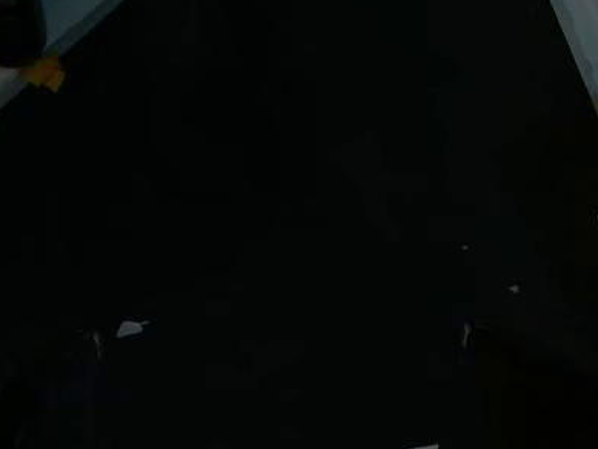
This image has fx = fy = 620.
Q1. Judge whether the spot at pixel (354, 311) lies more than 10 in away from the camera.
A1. Yes.

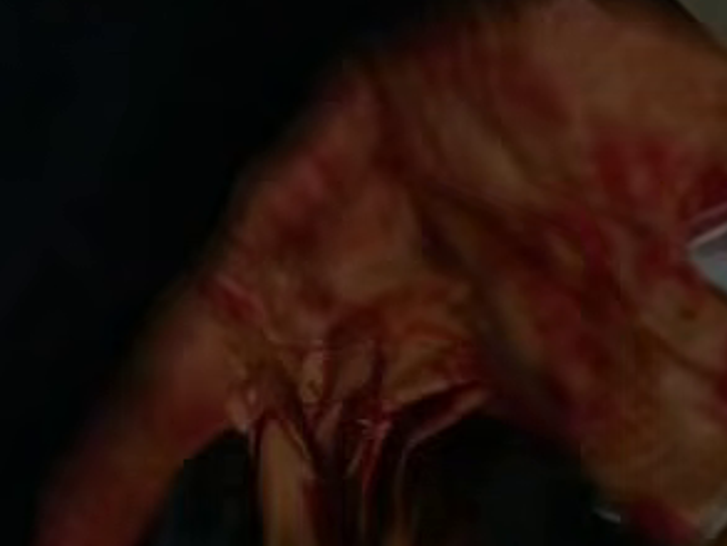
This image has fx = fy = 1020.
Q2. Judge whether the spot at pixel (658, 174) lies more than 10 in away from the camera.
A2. No.

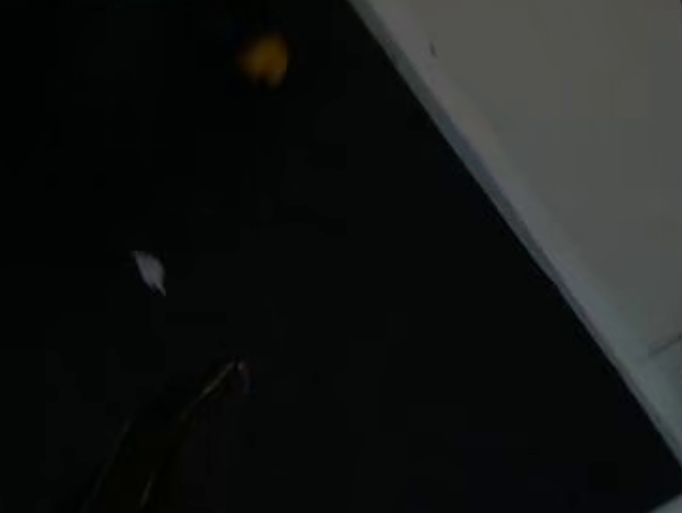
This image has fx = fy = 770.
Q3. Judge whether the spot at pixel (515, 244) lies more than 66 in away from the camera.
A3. No.

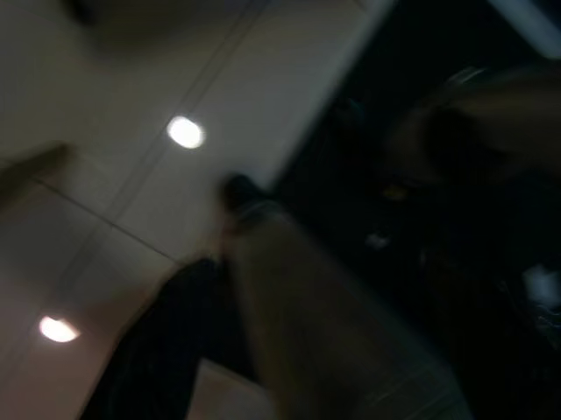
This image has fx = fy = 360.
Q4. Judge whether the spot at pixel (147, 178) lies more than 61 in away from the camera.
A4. No.

